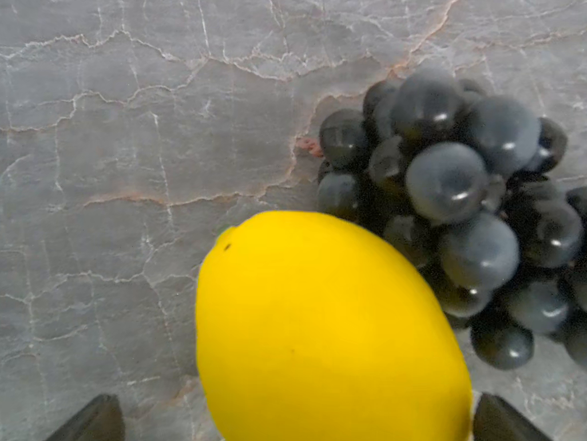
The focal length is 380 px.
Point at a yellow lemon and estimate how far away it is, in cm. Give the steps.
Pixel: (335, 379)
Endpoints: (218, 427), (443, 315)
Apparent span = sqrt((443 - 218)**2 + (427 - 315)**2) = 251 px
True span ~ 6.2 cm
Distance = focal length * true span / apparent span = 380 * 6.2 / 251 = 9.4 cm
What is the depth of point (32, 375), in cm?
13.4
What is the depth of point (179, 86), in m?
0.160
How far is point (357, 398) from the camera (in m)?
0.086
